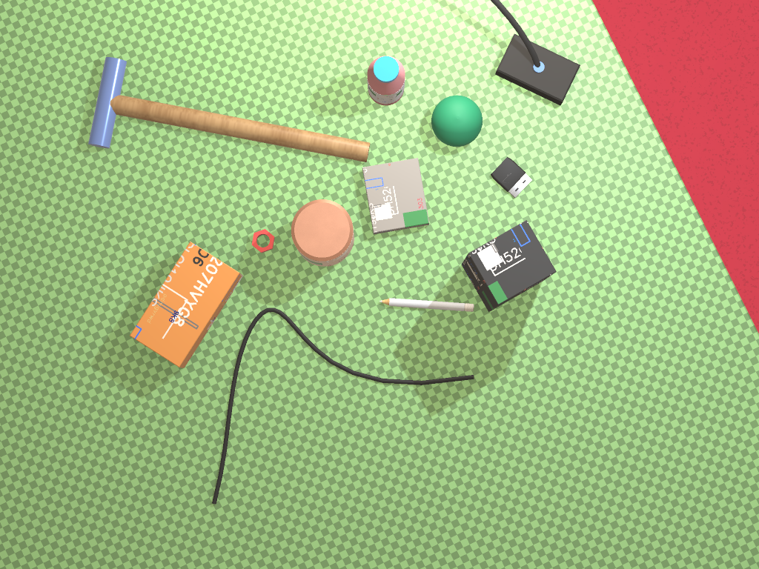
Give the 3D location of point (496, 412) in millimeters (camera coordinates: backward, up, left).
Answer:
(-2512, -158, -144)

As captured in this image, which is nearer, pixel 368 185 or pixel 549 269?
pixel 549 269

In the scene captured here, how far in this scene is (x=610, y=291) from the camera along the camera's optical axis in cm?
252.0

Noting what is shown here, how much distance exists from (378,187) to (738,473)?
0.57m

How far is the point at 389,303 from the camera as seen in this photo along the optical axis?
251.0 centimetres

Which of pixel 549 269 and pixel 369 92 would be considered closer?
pixel 549 269

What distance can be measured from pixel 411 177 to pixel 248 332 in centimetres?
27.7

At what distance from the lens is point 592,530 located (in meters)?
2.50

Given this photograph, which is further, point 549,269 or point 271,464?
point 271,464

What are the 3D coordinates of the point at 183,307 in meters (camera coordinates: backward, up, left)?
(-2.456, -0.028, 0.237)

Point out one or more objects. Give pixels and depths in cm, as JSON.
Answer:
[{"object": "plug", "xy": [511, 177], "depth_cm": 251.8}, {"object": "box", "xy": [186, 305], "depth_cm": 245.6}]

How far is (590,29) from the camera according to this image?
253.7cm

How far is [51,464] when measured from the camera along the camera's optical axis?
251.0 cm

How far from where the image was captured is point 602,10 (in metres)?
3.48

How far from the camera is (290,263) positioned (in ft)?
8.28

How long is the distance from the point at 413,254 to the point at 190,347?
0.987 feet

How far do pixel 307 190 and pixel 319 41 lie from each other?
0.19 m

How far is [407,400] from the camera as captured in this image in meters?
2.51
